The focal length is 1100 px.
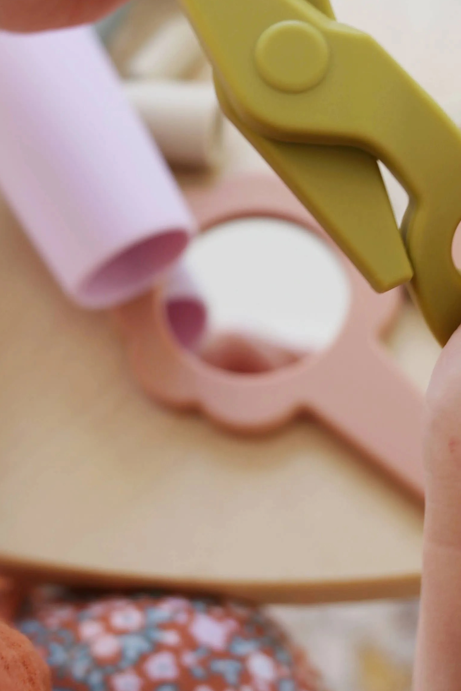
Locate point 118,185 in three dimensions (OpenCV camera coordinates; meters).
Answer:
(-0.04, -0.06, 0.42)

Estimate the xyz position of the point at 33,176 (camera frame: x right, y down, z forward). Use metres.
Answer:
(-0.08, -0.07, 0.43)

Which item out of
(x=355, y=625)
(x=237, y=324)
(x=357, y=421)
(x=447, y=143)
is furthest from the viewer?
(x=355, y=625)

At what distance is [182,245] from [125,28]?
105 millimetres

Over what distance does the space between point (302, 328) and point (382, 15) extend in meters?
0.15

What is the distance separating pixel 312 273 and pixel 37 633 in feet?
0.60

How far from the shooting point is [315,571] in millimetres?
384

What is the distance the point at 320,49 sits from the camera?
27 cm

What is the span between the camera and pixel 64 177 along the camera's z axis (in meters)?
0.42

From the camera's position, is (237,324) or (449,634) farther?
(237,324)

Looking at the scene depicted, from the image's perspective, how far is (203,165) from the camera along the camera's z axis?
453 mm

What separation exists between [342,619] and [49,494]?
43 centimetres

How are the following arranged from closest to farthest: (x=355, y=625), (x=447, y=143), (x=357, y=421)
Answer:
(x=447, y=143)
(x=357, y=421)
(x=355, y=625)

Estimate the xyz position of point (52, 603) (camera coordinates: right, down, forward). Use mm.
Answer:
(-74, 107, 472)

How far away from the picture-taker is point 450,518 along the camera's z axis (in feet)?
1.00

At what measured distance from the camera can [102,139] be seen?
1.40 ft

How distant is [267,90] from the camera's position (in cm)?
27

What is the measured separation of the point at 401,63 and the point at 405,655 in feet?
1.60

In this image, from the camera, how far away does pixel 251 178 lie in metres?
0.45

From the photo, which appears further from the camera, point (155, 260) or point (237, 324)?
point (237, 324)

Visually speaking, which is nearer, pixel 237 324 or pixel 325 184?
pixel 325 184

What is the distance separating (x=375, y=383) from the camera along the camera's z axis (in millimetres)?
402

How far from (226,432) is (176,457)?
2 centimetres
